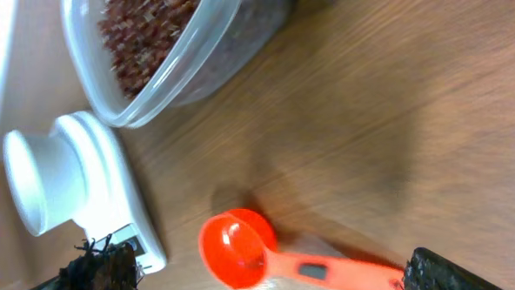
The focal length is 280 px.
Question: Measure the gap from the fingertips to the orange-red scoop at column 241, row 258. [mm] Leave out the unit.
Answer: 144

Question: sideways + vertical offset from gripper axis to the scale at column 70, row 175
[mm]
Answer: 226 left, 75 down

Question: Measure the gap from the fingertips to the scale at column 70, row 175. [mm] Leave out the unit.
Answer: 309

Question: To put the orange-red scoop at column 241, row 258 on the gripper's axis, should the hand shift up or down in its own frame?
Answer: down

